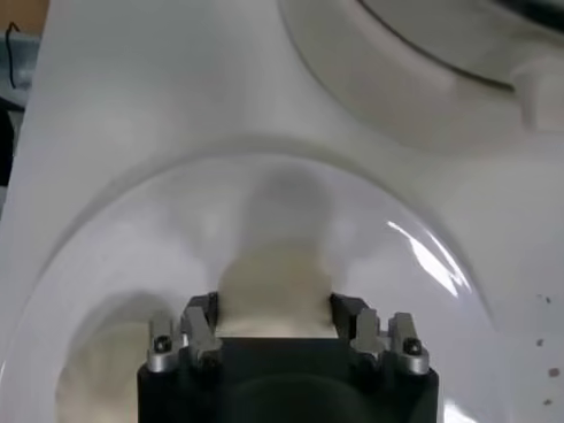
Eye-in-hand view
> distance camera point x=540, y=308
roughly 11.3 in
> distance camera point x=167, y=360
roughly 5.6 in
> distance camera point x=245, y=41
roughly 11.7 in
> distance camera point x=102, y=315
roughly 9.4 in
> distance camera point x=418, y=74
roughly 8.2 in
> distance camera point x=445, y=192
roughly 11.6 in
